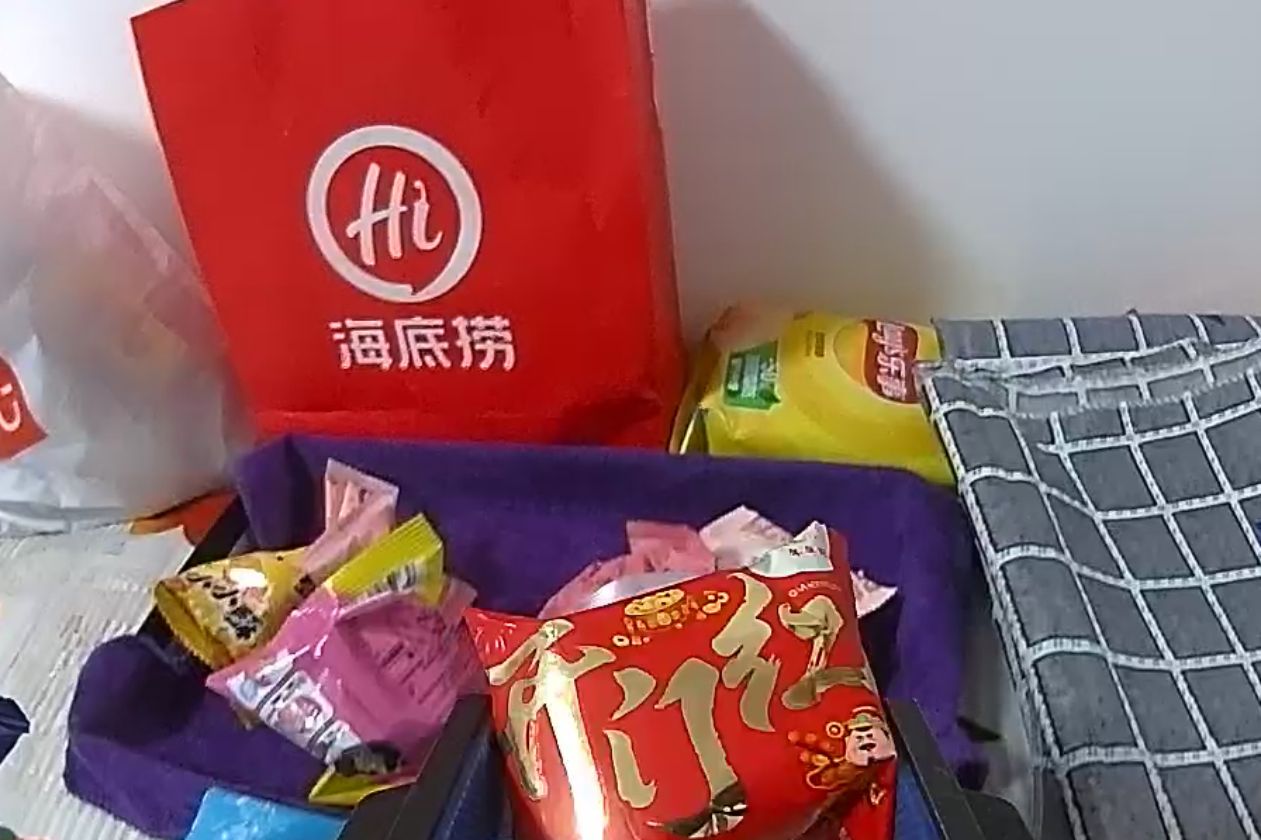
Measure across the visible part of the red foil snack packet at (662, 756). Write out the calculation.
Real span ≈ 4.8 cm
Edges: (508, 795), (881, 703)
Apparent span = √((881 - 508)² + (795 - 703)²) = 384 px
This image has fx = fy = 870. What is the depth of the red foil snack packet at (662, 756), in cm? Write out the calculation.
Distance from the camera = focal length · real span / apparent span = 870 · 4.8 / 384 = 10.9 cm
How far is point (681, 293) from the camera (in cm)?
48.8
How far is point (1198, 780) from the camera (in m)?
0.250
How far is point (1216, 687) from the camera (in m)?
0.285
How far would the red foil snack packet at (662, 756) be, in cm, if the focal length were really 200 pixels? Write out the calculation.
Distance from the camera = focal length · real span / apparent span = 200 · 4.8 / 384 = 2.5 cm
